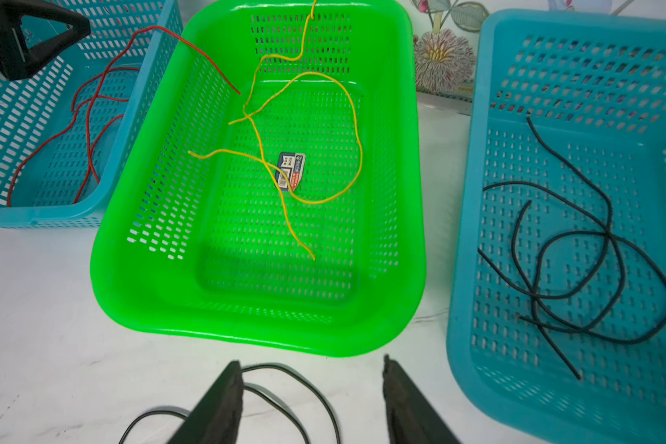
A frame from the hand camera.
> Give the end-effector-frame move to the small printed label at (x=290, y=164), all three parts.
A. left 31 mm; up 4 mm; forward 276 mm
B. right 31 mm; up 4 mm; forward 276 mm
A
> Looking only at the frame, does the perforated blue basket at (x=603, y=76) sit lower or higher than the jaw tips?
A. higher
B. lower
A
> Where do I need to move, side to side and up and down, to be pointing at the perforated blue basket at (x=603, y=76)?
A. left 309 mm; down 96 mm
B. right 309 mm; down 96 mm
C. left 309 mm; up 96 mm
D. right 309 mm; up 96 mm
D
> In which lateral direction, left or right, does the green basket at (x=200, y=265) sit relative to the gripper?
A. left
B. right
A
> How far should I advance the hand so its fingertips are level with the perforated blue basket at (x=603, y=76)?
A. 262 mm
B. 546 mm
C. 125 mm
A
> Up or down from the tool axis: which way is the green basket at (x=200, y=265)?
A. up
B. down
B
